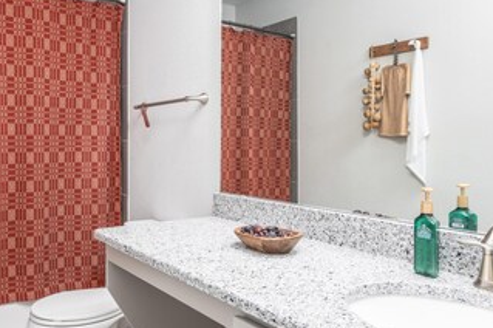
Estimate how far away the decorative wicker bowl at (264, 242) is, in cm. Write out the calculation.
Opposite edges: (234, 233), (301, 237)
True size: about 18.7 cm
Size in the image = sqrt((301 - 234)^2 + (237 - 233)^2) = 67 px
Focal length: about 440 px
Depth = focal length * true size / size in the image = 440 * 18.7 / 67 = 122.8 cm
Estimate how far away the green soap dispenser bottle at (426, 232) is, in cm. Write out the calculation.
Opposite edges: (426, 187), (426, 276)
True size: about 21.0 cm
Size in the image = 276 - 187 = 89 px
Depth = focal length * true size / size in the image = 440 * 21.0 / 89 = 103.8 cm
